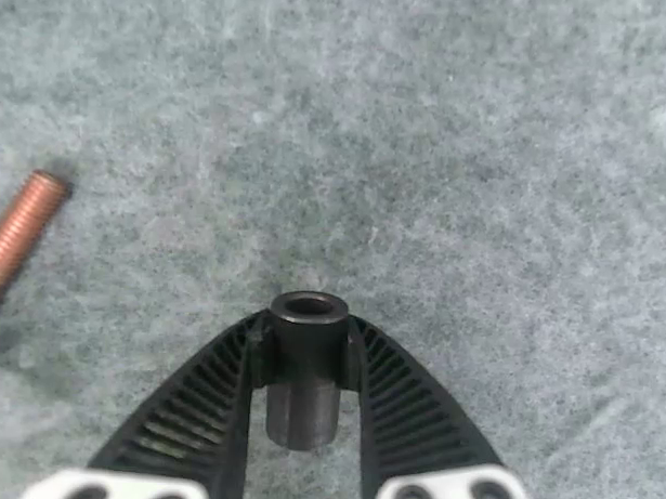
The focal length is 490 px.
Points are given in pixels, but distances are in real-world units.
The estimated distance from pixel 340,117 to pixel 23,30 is 3 inches.
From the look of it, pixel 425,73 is 5 inches from the camera.
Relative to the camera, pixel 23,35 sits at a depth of 5 inches.
